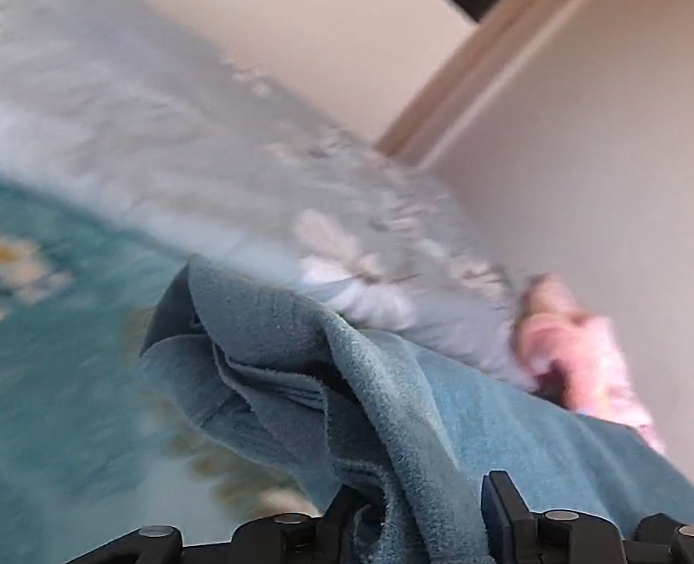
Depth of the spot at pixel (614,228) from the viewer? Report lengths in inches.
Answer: About 99.8 in.
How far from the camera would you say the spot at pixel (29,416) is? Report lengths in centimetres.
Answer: Approximately 36.8 cm.
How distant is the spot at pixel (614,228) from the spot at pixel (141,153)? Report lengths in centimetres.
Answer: It's about 233.2 cm.
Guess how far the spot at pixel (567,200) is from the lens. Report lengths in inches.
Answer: Maybe 110.7 in.
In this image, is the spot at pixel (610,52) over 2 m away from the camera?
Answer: Yes.
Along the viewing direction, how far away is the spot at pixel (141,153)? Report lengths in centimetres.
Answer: About 68.2 cm from the camera.
